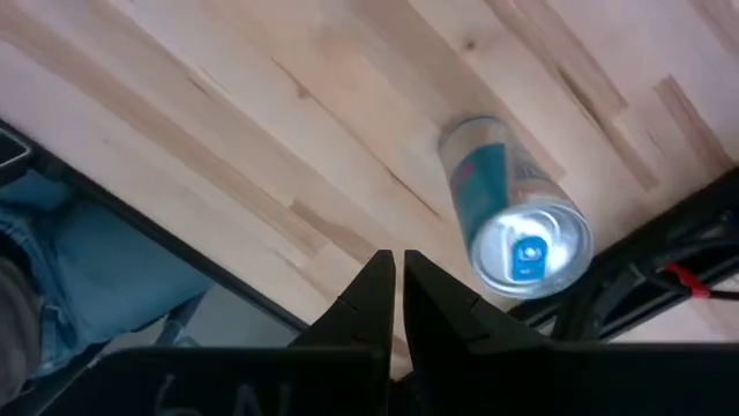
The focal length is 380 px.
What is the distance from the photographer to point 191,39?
0.843 ft

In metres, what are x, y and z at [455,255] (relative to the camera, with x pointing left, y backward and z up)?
(-0.079, -0.331, -0.046)

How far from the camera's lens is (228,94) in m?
0.274

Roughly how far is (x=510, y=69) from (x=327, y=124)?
0.438 ft

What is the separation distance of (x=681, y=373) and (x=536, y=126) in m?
0.262

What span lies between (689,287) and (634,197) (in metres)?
0.078

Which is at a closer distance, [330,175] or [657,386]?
[657,386]

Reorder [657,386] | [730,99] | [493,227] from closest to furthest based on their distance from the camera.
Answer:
1. [657,386]
2. [493,227]
3. [730,99]

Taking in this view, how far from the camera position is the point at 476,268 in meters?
0.173

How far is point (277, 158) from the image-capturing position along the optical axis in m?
0.297

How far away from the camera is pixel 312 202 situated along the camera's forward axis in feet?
1.032

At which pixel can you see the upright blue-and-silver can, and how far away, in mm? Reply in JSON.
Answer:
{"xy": [515, 225], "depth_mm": 159}

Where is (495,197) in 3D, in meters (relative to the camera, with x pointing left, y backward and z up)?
(-0.058, -0.166, 0.003)

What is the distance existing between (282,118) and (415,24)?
0.375 ft

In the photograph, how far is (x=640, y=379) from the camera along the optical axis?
3.6 cm

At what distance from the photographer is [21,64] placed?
0.897ft

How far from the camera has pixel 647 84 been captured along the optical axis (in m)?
0.250

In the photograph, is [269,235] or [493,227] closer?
[493,227]
